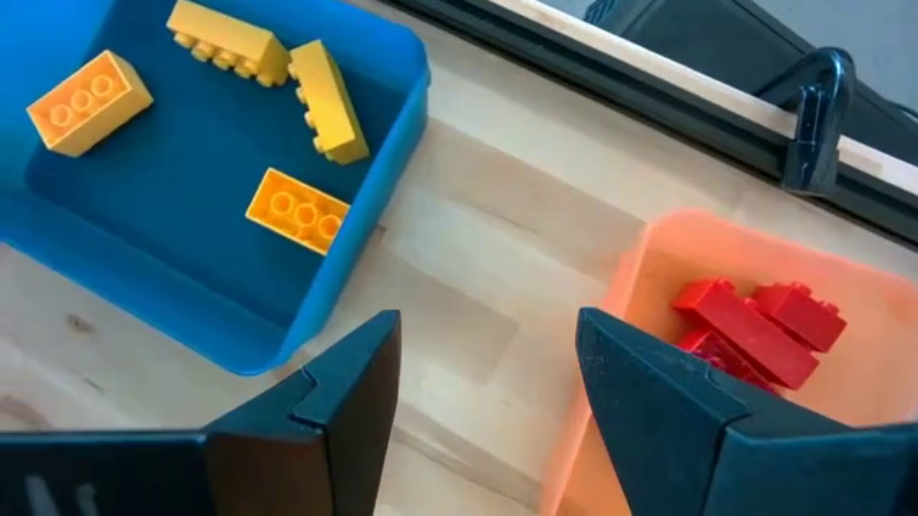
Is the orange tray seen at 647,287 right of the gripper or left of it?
right

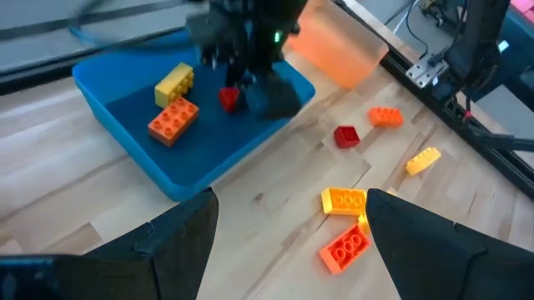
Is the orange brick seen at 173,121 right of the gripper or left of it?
left

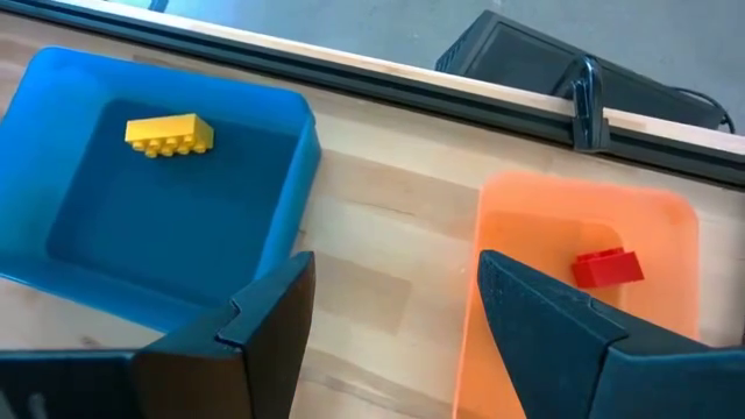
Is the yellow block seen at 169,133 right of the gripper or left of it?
left

